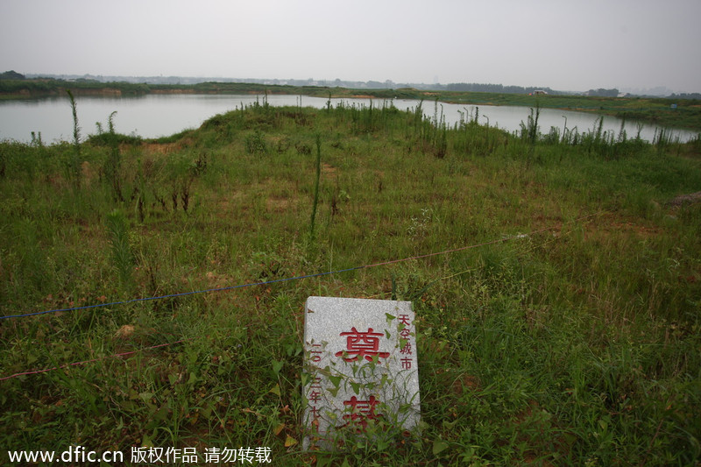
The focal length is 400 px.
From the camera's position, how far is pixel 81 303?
2404 mm

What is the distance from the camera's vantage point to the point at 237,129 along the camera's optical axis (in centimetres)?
955

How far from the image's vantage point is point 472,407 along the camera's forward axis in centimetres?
184

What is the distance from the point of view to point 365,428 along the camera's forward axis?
1700 mm

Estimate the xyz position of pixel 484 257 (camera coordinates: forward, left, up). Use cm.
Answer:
(313, -106, -19)

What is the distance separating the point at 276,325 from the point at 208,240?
1.57 m

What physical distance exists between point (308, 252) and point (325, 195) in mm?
1959

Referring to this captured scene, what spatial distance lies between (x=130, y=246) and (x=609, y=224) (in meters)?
4.81

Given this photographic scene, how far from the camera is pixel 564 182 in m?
5.81

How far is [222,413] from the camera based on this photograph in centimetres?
188

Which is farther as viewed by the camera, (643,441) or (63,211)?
(63,211)

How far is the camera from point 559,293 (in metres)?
2.84

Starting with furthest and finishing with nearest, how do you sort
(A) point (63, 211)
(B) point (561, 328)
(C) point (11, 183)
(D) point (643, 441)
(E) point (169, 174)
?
(E) point (169, 174) > (C) point (11, 183) > (A) point (63, 211) > (B) point (561, 328) > (D) point (643, 441)

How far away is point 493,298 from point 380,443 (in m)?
1.32

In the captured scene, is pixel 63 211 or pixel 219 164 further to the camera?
pixel 219 164

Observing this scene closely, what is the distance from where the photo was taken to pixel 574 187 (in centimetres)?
562

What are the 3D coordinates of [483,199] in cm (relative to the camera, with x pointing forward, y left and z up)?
(488, -163, 42)

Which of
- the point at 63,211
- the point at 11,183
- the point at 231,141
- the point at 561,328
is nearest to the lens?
the point at 561,328

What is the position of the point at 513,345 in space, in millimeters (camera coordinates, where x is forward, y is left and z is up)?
(2230, -920, -631)

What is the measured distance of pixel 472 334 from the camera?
235 cm

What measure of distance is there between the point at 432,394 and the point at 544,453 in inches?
20.6

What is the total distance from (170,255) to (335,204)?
1.76 metres

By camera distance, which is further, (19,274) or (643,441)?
(19,274)
